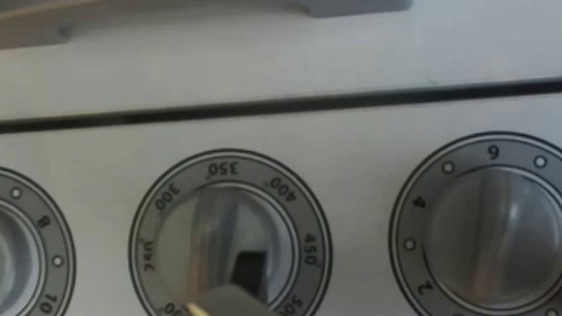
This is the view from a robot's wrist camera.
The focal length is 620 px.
the mini stove seen at x=298, y=69 camera depth - 6.6 inches.
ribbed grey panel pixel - Not visible.
sensor-to-spot at pixel x=220, y=298 distance - 4.8 inches.
depth at the spot at pixel x=393, y=64 - 6.5 inches.
